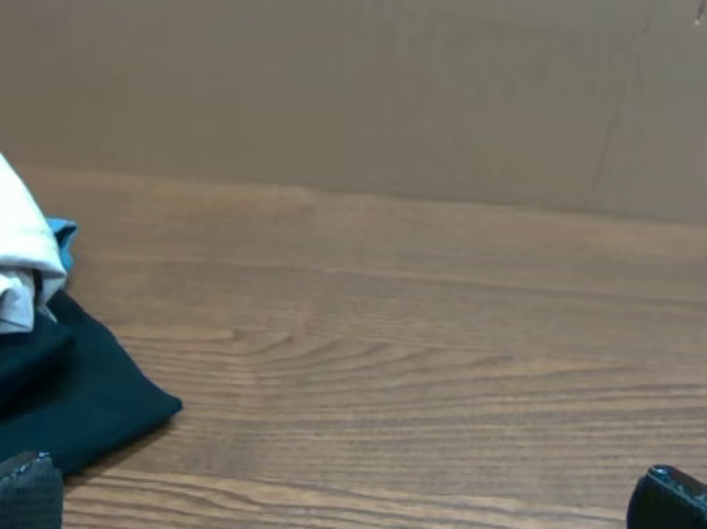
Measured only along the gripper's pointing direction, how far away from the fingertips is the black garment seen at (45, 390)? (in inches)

The approach depth from the fingertips to the black garment seen at (45, 390) is about 6.5 in.

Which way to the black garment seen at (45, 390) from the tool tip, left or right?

Relative to the end effector, the black garment seen at (45, 390) falls on the left.

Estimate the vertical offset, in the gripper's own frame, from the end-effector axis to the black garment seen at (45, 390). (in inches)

In the gripper frame, the vertical correction needed to align with the black garment seen at (45, 390) is 4.2 in down.

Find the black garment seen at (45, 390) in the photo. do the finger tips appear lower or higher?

The finger tips are lower in the photo.

